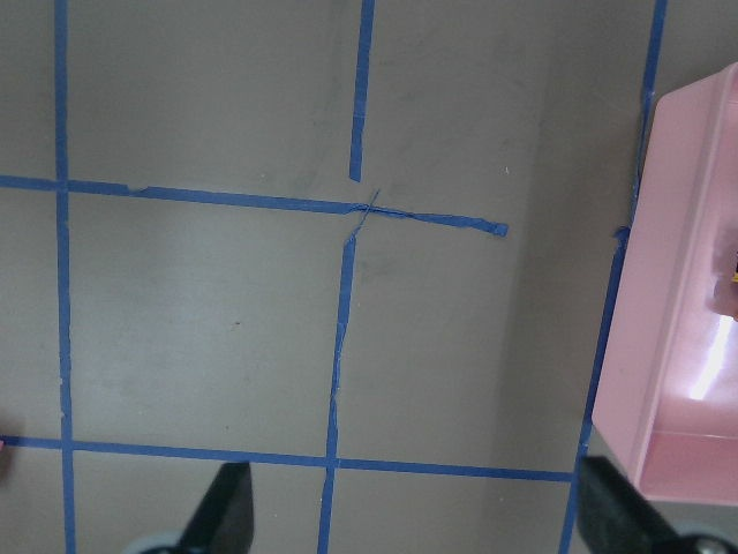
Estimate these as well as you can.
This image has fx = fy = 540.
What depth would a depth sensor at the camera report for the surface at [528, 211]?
45.9 cm
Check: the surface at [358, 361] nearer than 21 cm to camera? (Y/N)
N
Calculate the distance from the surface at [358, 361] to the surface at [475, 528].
20.6 cm
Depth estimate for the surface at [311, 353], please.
48.0 cm
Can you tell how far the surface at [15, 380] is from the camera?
47.8 cm
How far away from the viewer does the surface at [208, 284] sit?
46.4 cm
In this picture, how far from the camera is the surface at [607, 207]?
46.0 cm
